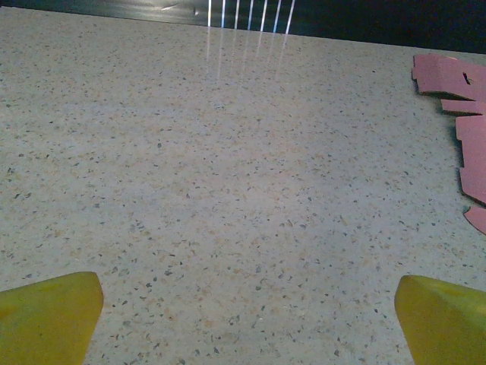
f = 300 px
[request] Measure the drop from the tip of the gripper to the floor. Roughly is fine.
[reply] 76 millimetres
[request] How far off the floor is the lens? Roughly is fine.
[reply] 168 millimetres
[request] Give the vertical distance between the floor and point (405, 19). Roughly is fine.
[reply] 34 millimetres
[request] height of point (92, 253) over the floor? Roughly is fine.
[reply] 0 millimetres
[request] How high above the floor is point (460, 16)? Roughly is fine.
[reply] 46 millimetres
